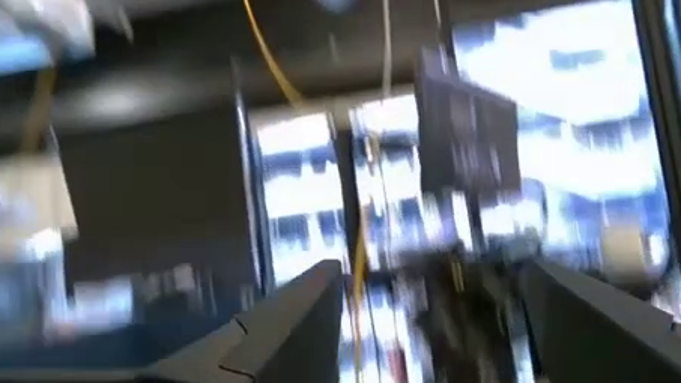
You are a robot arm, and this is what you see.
Question: How much further from the lens than point [678, 280] is point [338, 21]?
Answer: 2.43 m

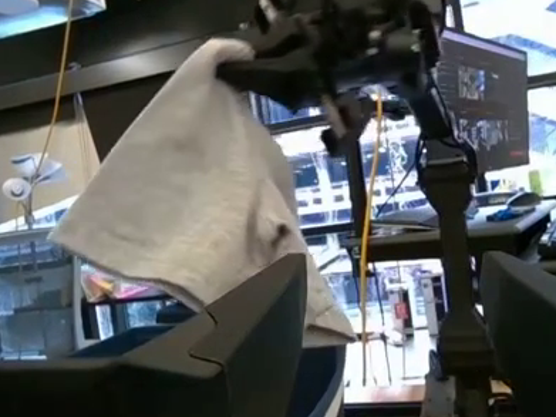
Question: How much further from the lens than point [518, 319] is point [442, 195]?
Answer: 0.57 m

